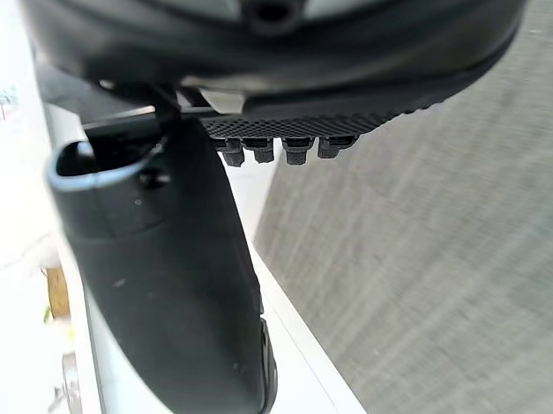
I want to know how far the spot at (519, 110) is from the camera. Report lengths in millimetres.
503 mm

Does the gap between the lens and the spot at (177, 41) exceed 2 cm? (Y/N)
Y

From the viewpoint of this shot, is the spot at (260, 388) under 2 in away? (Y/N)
N

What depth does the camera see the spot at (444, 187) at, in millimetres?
628 mm

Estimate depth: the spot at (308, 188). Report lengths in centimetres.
100.1 cm

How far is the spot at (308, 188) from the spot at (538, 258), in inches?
25.6 in

